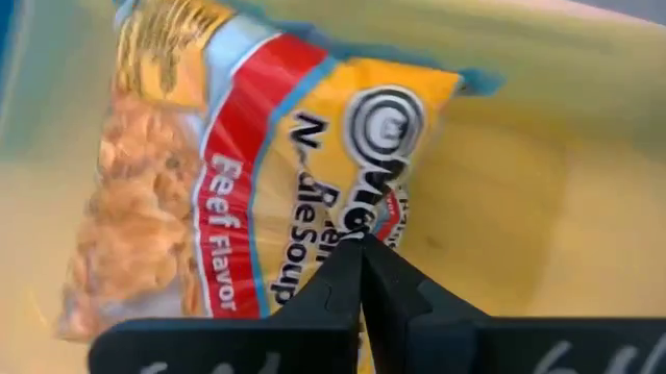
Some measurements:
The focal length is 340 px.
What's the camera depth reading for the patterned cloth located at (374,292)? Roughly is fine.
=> I don't see a patterned cloth.
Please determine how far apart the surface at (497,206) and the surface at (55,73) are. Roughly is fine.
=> ~22 centimetres
